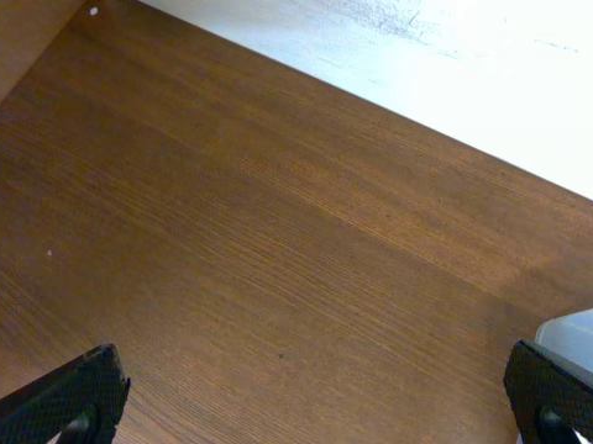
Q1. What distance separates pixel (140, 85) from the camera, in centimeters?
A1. 49.9 centimeters

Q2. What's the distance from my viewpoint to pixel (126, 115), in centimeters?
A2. 48.9 centimeters

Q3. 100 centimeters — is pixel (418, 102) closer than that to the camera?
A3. yes

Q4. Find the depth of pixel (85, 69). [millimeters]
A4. 510 millimeters

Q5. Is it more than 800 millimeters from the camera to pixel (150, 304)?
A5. no

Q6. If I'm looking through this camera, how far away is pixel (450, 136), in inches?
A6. 18.0 inches

